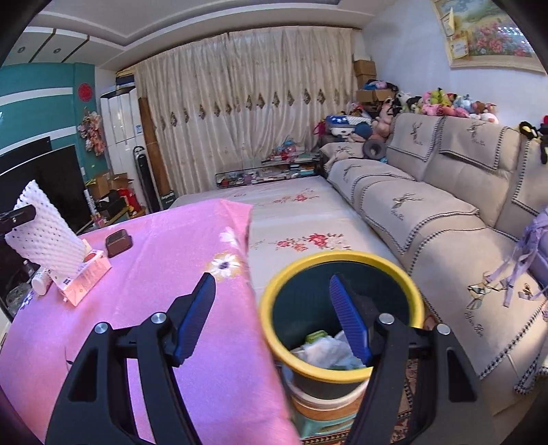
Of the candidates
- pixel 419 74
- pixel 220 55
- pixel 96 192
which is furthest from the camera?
pixel 220 55

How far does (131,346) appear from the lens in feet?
0.187

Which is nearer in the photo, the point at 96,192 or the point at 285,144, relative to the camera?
the point at 96,192

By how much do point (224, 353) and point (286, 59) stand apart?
9.643 feet

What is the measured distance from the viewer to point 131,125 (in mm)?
1957

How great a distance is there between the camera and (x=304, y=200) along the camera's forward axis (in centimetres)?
180.1

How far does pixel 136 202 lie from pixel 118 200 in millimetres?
313

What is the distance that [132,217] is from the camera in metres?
2.002

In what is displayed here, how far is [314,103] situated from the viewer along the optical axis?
2.370m

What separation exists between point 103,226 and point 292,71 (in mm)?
2767

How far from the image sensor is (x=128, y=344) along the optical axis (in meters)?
0.057

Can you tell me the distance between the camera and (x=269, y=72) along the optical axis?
7.125 ft

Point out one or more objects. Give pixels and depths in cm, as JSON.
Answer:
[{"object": "bin", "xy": [343, 374], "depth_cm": 17.1}]

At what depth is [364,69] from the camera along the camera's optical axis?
1.981m

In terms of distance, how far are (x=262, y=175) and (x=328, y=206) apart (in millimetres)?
1095

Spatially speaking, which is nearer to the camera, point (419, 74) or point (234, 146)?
point (419, 74)

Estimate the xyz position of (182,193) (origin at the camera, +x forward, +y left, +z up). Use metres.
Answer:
(2.828, 1.299, 0.438)

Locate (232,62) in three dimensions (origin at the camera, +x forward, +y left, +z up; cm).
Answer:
(208.6, 51.5, 207.2)
